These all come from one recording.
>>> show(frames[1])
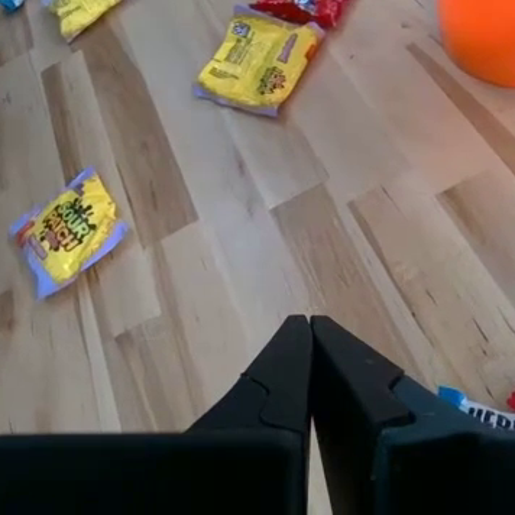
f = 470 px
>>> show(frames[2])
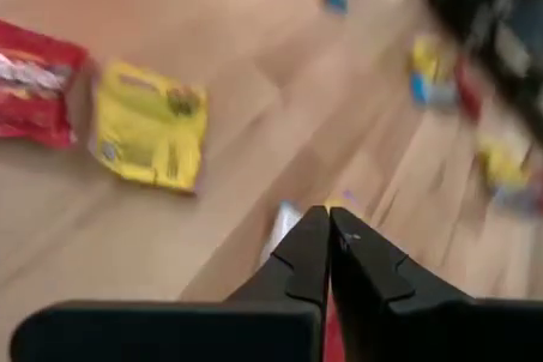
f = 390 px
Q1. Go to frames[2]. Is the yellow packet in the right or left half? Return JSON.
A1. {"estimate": "left"}

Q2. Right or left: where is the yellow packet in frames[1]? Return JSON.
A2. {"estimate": "left"}

